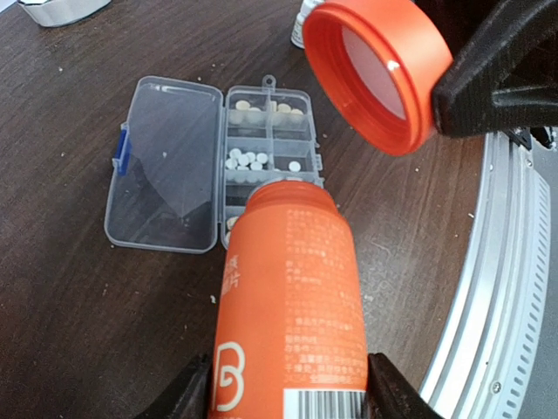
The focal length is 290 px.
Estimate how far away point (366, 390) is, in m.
0.075
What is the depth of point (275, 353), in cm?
7.1
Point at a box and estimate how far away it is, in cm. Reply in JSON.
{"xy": [173, 192], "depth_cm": 18.5}
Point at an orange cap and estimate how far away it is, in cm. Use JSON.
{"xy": [378, 56], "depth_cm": 5.7}
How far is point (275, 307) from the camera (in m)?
0.080
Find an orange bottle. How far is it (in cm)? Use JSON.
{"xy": [289, 358], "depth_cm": 7.0}
